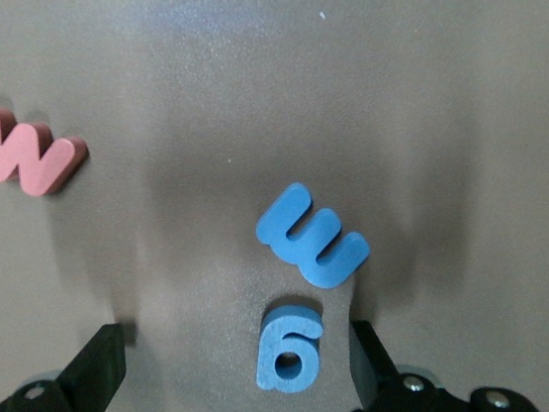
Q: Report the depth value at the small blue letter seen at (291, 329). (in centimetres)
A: 14
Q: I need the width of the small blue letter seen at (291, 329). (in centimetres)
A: 2
